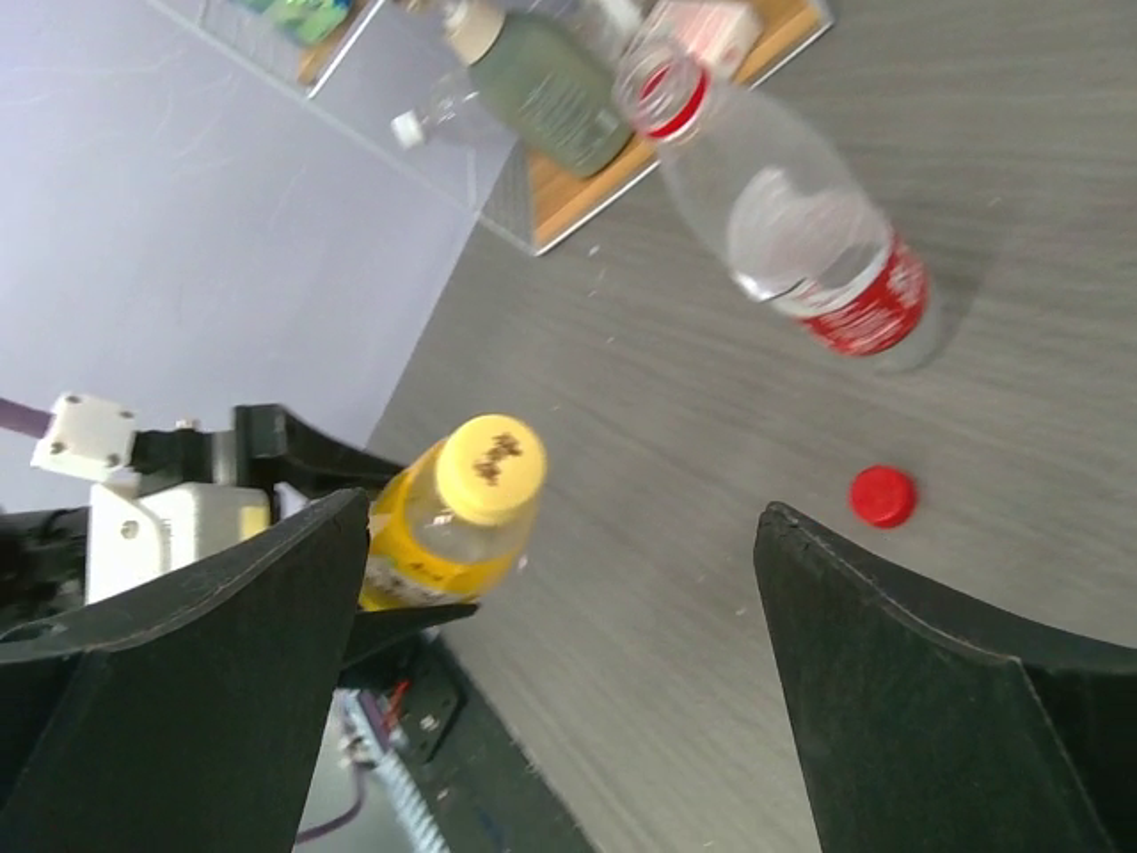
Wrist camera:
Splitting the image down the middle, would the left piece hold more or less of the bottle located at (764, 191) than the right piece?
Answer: less
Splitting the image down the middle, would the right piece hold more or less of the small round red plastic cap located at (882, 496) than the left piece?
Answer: more
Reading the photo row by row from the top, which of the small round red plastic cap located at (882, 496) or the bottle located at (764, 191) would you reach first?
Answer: the bottle
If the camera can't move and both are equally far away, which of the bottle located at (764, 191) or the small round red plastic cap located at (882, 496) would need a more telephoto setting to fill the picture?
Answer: the small round red plastic cap
